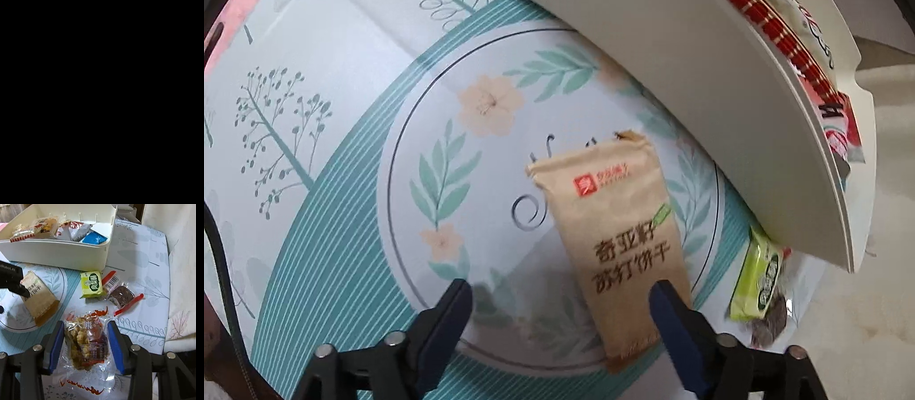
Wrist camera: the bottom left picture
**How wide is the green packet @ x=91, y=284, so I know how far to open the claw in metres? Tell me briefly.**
I'd put it at 0.040 m.

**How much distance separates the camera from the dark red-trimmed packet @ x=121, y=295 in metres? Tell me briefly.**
Estimated at 0.224 m.

